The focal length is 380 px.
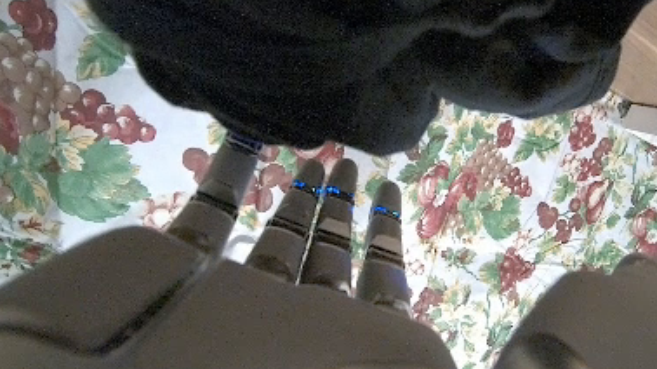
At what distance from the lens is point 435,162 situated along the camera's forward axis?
0.52m

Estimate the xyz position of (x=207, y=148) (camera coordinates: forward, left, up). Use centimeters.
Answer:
(46.5, 13.3, 3.7)

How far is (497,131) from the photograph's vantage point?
559mm

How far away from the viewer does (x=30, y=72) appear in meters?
0.39

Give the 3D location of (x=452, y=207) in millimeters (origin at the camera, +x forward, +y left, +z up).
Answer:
(592, -201, -35)

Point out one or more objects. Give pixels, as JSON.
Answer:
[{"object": "bunched dark cloth", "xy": [393, 7]}]

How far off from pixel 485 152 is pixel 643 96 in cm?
29.3

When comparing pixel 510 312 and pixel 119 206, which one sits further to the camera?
pixel 510 312

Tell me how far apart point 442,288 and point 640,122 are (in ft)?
1.50

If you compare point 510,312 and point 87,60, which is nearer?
point 87,60

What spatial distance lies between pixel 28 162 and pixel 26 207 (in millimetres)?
41

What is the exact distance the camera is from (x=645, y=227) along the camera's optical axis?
2.454ft

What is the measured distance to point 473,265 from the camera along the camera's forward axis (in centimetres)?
63.5

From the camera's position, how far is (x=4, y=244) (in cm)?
42.3

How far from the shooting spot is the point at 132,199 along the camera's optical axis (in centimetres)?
44.1

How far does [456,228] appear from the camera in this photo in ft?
2.00

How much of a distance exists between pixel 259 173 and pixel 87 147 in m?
0.17
